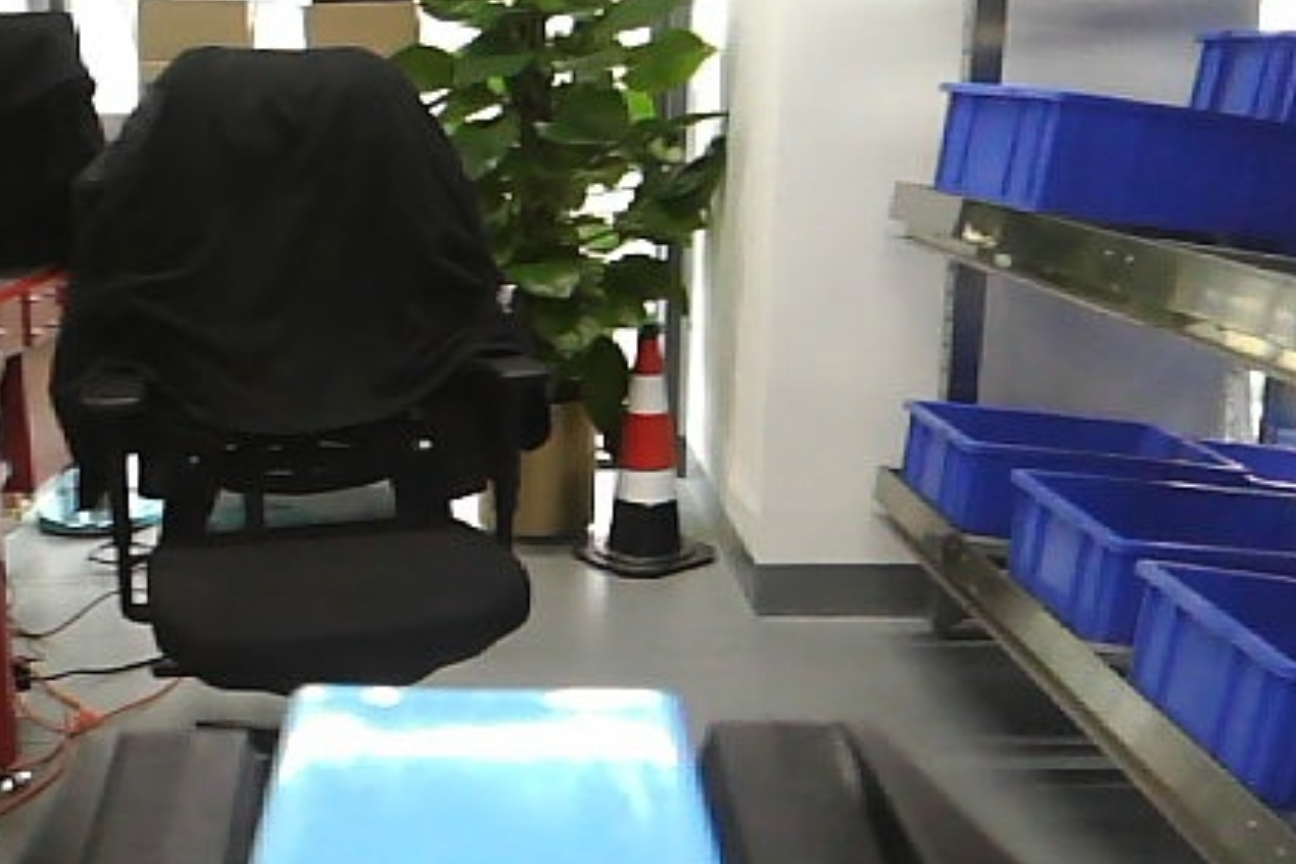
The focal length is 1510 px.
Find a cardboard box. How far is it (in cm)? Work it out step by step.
Location: (326, 22)
Endpoints: (307, 27), (418, 27)
Span in pixels = 418 − 307 = 111 px
True span ≈ 23.6 cm
Distance from the camera = focal length × true span ÷ span in pixels = 1510 × 23.6 ÷ 111 = 321.0 cm
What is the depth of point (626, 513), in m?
3.225
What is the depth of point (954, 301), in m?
2.727
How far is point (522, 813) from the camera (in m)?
0.095
